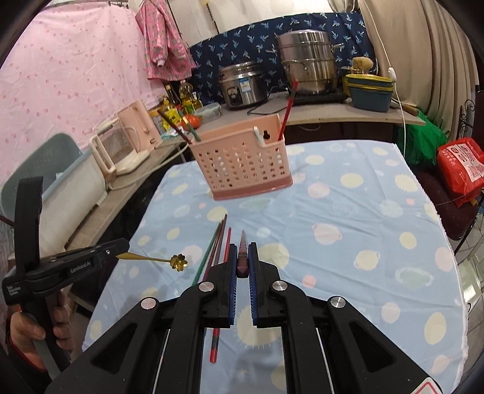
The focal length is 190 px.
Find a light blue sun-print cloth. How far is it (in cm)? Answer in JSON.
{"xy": [357, 230], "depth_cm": 26.4}
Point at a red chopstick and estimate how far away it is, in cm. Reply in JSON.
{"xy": [296, 82], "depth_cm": 29.7}
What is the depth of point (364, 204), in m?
0.295
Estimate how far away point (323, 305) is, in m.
0.064
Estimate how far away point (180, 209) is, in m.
0.456
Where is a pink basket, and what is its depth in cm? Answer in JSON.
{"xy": [237, 167], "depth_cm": 37.4}
